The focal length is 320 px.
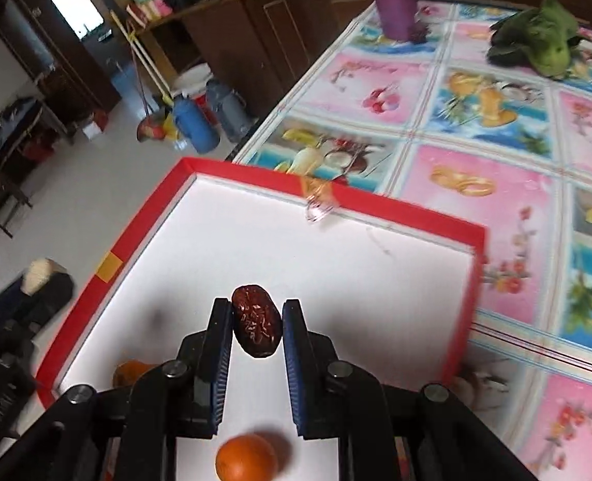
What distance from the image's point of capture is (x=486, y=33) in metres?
0.313

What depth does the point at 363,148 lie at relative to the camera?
0.869 ft

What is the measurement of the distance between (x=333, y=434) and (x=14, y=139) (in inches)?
140.00

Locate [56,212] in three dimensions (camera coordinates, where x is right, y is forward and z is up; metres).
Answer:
(-1.834, 1.940, 0.202)

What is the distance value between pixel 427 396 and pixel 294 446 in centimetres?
11.3

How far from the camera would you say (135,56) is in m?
1.544

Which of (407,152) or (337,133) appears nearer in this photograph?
(407,152)

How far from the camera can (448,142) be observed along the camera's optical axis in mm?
239

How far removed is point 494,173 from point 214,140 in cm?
158.5

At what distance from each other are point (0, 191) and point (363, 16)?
12.125ft

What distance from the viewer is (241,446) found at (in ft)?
0.429

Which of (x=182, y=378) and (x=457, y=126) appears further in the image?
(x=457, y=126)

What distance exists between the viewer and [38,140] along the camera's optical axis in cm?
269.8

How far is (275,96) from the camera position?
56.70 inches

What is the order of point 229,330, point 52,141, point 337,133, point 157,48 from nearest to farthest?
1. point 229,330
2. point 337,133
3. point 157,48
4. point 52,141

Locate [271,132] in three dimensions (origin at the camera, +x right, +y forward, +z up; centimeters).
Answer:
(-2.3, 29.9, 10.6)

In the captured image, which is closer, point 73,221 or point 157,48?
point 157,48

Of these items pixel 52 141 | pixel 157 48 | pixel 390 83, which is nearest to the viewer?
pixel 390 83

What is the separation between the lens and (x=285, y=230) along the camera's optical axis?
0.753ft

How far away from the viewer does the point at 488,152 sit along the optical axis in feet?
0.721

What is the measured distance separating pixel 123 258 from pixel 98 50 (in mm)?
4107

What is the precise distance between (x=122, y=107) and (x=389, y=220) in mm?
3294

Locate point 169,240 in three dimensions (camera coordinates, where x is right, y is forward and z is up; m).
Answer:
(-0.106, 0.253, -0.001)
